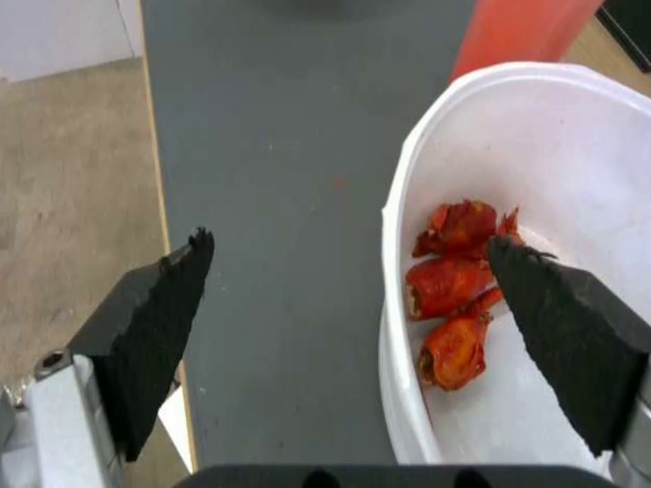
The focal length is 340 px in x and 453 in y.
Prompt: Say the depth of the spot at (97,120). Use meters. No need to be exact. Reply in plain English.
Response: The distance from the camera to the spot at (97,120) is 1.16 meters.

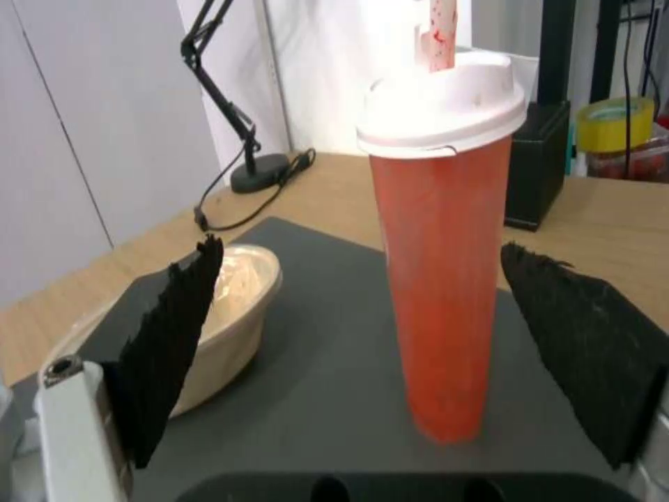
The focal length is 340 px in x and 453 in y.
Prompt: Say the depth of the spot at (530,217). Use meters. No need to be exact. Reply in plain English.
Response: The distance from the camera to the spot at (530,217) is 0.42 meters.

